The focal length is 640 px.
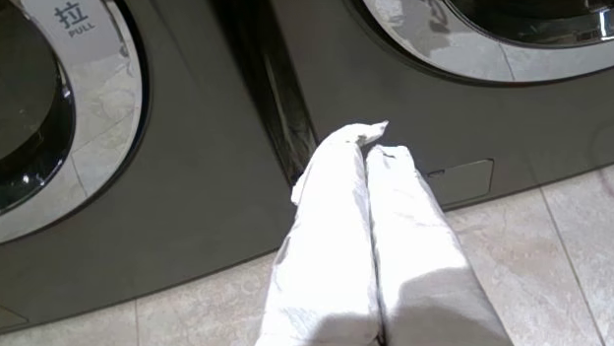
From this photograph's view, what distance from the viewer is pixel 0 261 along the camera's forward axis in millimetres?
868

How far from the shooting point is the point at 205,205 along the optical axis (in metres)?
0.88

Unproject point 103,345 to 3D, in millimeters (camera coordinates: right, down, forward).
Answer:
(-339, 286, 1056)

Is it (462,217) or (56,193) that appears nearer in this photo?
(56,193)

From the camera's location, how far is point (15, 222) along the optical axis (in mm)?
767

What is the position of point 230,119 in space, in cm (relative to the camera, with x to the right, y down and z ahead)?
(-8.9, -6.2, 74.7)

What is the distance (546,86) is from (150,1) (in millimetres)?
477

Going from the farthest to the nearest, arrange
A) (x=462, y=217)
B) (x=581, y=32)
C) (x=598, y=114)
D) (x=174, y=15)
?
1. (x=462, y=217)
2. (x=598, y=114)
3. (x=581, y=32)
4. (x=174, y=15)

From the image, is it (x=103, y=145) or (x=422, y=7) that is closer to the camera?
(x=422, y=7)

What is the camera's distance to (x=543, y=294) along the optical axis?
3.076 ft

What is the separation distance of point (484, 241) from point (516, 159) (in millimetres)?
151

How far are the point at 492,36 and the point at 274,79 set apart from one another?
0.798 ft

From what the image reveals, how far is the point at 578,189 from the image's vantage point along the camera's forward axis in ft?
3.30

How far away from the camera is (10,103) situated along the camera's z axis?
24.96 inches

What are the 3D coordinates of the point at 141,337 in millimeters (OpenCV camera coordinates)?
(-274, 271, 1048)

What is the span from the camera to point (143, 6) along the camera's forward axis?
0.57 m

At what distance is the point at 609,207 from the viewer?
98.2cm

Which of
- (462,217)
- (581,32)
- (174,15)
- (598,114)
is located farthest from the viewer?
(462,217)

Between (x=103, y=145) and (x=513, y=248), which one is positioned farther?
(x=513, y=248)

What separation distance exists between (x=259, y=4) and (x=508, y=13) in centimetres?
25.4

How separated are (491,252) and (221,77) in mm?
530

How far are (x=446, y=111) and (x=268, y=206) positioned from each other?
298mm

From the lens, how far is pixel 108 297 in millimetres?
1041
